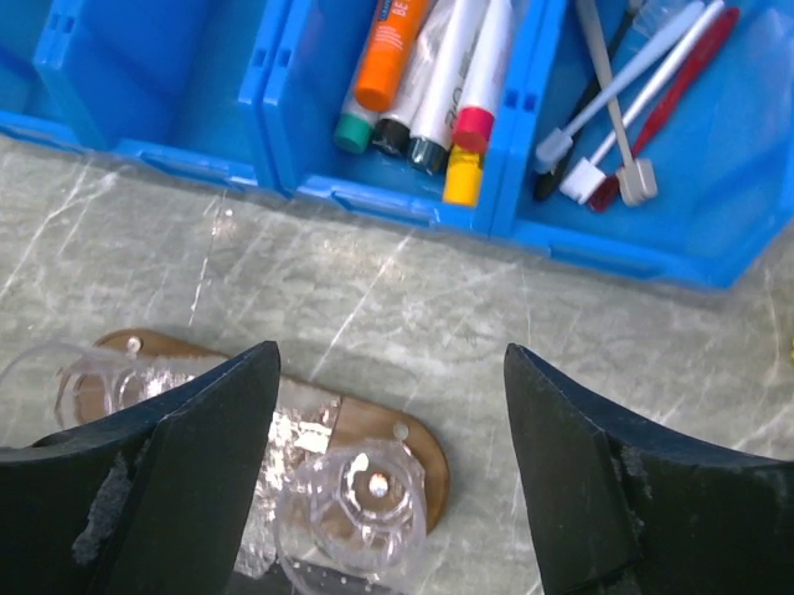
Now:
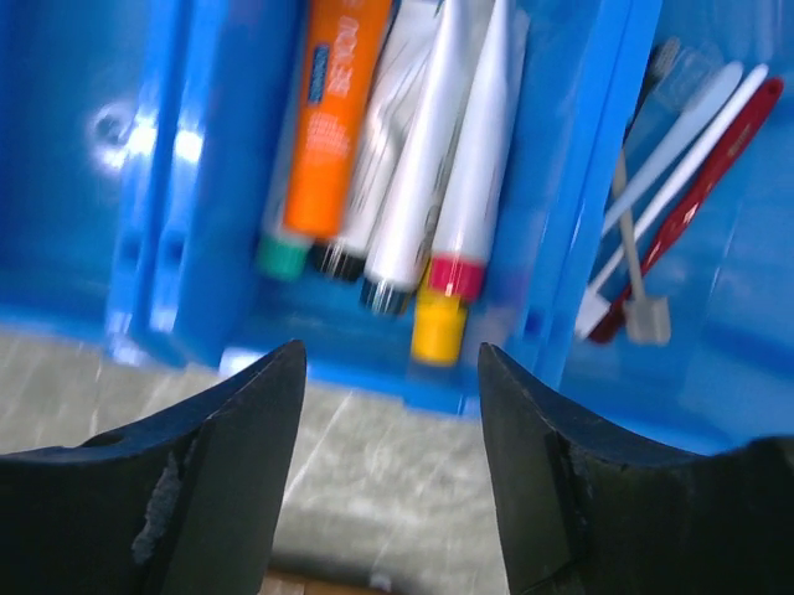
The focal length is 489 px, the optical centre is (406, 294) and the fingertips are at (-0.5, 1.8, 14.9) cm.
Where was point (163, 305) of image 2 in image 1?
[272, 88]
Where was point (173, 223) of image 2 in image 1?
[285, 42]
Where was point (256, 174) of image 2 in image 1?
[342, 74]
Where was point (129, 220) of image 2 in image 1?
[262, 37]
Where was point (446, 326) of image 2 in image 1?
[468, 177]
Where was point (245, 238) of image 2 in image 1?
[329, 109]
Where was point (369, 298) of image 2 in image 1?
[411, 155]
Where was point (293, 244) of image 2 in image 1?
[361, 120]
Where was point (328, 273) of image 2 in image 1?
[383, 140]
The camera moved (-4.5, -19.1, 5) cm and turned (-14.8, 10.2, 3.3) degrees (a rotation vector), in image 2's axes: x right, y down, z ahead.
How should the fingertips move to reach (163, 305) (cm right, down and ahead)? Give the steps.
Match in image 1: (272, 88)
Lens distortion: small
Without the rotation = (272, 88) rotated by (14.8, -10.2, -3.3) degrees = (120, -95)
Shift in y = -95 - 305 = -400 px
Pixels from centre = -95 - 294 = -389 px
Depth = (focal length * move down - pixels from centre * move ahead) / shift = (489 * (-19.1) - (-389) * 5) / (-400) = (-9339.9 - (-1945)) / (-400) = -7394.9 / (-400) = 18.5 cm
Right of the camera = (x - centre x) * depth / focal length = (163 - 406) * 18.5 / 489 = -9.2 cm
Down from the camera = (y - centre y) * depth / focal length = (305 - 294) * 18.5 / 489 = 0.4 cm
Offset = (right, down, depth) - fingertips = (-9.2, 0.4, 18.5) - (-0.5, 1.8, 14.9) = (-8.7, -1.4, 3.6) cm
Is that point where the fingertips would close? no
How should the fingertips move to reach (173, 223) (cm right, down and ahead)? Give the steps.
Match in image 1: (285, 42)
Lens distortion: small
Without the rotation = (285, 42) rotated by (14.8, -10.2, -3.3) degrees = (127, -164)
Shift in y = -164 - 223 = -387 px
Pixels from centre = -164 - 294 = -458 px
Depth = (focal length * move down - pixels from centre * move ahead) / shift = (489 * (-19.1) - (-458) * 5) / (-387) = (-9339.9 - (-2290)) / (-387) = -7049.9 / (-387) = 18.2 cm
Right of the camera = (x - centre x) * depth / focal length = (173 - 406) * 18.2 / 489 = -8.7 cm
Down from the camera = (y - centre y) * depth / focal length = (223 - 294) * 18.2 / 489 = -2.6 cm
Offset = (right, down, depth) - fingertips = (-8.7, -2.6, 18.2) - (-0.5, 1.8, 14.9) = (-8.2, -4.4, 3.3) cm
Is that point where the fingertips would close? no
